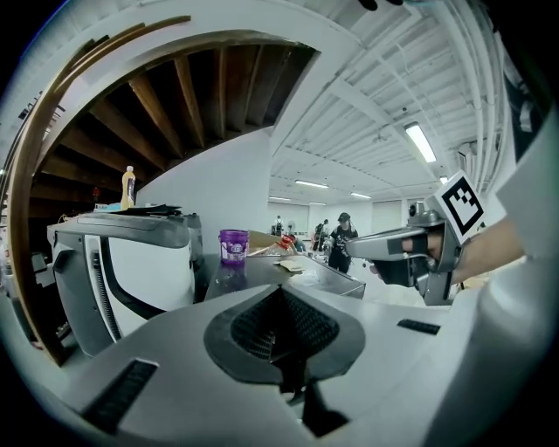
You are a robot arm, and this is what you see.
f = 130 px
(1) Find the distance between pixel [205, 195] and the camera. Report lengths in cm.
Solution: Roughly 148.6 centimeters.
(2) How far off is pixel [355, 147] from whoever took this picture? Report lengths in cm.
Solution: Maybe 221.5 centimeters.
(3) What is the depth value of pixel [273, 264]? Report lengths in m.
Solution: 0.701 meters from the camera.
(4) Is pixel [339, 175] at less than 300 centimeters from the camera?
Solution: no
